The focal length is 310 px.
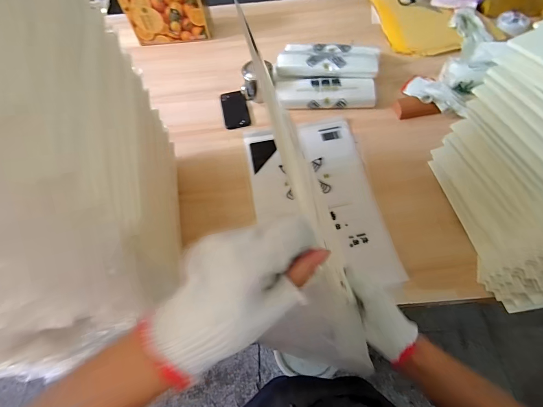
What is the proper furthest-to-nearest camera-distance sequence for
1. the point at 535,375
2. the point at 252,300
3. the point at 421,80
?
the point at 535,375
the point at 421,80
the point at 252,300

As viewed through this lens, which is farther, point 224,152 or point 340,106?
point 340,106

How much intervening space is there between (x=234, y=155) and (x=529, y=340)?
1567 millimetres

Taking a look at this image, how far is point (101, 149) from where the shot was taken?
314mm

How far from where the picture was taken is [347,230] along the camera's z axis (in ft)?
2.282

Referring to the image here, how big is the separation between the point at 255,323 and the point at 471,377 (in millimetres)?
344

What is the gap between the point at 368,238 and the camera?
0.675 metres

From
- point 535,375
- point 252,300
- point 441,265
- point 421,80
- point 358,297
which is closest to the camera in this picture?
point 252,300

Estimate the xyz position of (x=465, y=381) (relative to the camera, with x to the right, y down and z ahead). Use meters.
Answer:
(0.244, 0.223, 0.382)

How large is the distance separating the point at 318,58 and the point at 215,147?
41.6cm

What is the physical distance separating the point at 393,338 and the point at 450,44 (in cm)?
98.1

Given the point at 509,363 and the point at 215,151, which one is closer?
the point at 215,151

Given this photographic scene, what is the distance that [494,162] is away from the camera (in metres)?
0.523

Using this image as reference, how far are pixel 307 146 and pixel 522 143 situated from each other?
1.518ft

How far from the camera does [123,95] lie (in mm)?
440

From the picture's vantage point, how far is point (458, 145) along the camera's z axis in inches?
23.94

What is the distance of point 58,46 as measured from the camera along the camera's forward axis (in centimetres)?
30.9

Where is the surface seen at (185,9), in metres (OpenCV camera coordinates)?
(-0.285, -0.641, 0.997)

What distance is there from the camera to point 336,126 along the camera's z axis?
0.843 metres

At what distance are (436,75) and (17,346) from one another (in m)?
1.079

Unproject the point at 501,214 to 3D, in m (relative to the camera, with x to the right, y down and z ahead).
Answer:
(0.423, 0.020, 0.546)

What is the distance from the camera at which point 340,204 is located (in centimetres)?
73.5
